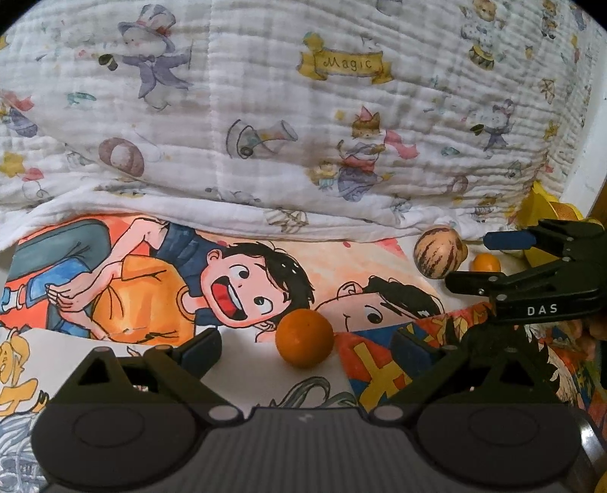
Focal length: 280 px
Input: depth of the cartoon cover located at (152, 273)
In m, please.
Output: about 0.169m
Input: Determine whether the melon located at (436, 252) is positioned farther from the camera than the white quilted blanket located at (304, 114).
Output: yes
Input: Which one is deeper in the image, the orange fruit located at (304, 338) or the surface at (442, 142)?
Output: the surface at (442, 142)
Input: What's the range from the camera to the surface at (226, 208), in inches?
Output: about 7.8in
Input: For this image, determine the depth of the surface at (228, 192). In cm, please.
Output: about 19.5cm
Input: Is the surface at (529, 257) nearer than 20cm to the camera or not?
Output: no
